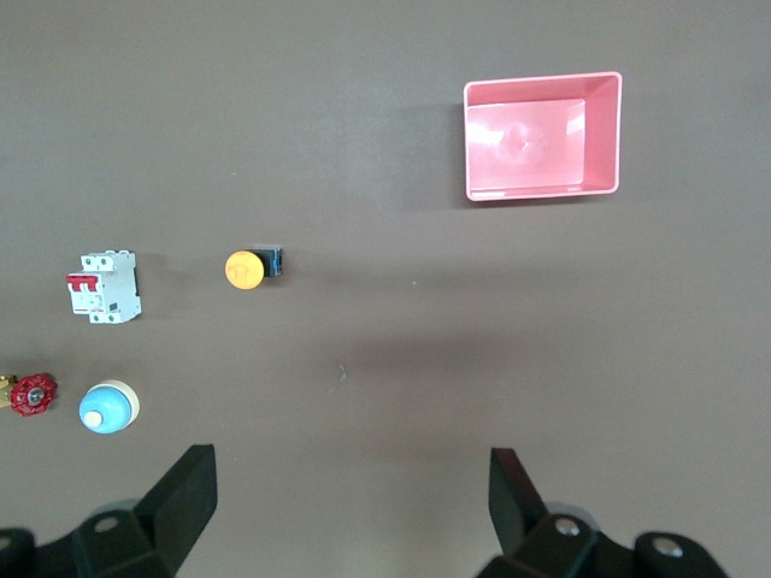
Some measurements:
Should the camera pan right to bring the pink bin located at (542, 133) to the centre of the shot? Answer in JSON.
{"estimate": "yes"}
Suppose two copies of the pink bin located at (542, 133) slid sideways at the same speed in opposite directions. Which way, left or right, is the one that exits the photo first going? Answer in JSON.
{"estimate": "right"}
